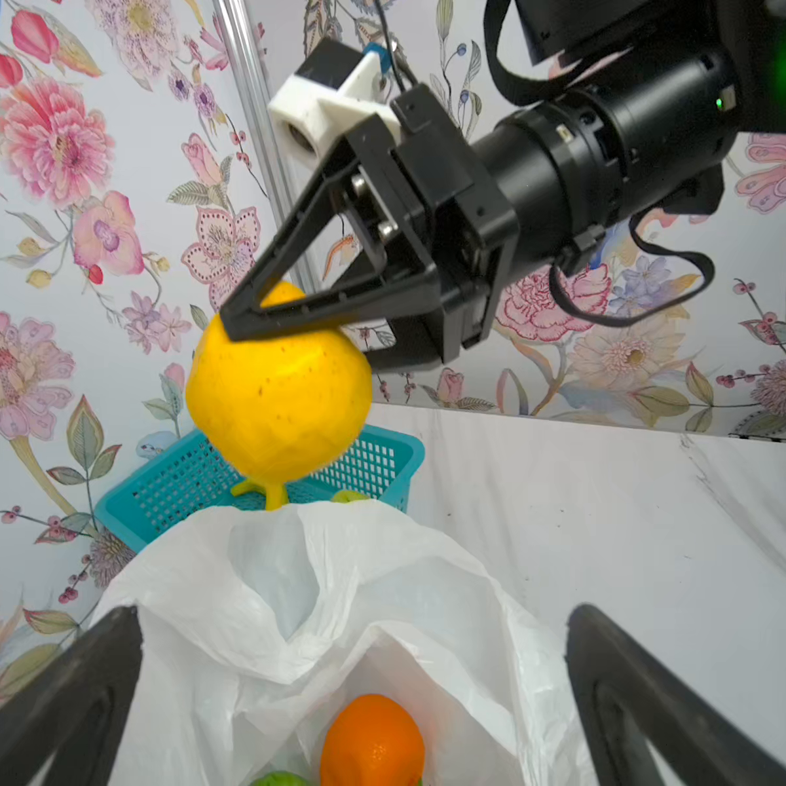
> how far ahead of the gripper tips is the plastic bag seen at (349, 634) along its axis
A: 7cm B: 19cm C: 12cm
C
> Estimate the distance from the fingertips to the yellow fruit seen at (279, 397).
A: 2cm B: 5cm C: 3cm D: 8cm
D
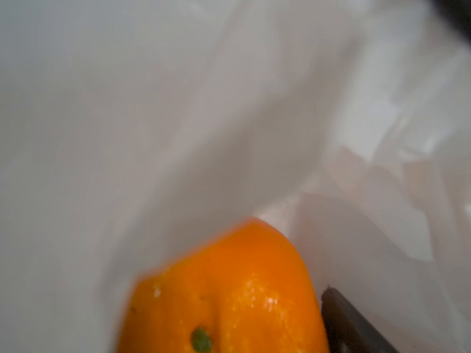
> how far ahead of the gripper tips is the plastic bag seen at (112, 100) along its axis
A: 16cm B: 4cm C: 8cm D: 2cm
C
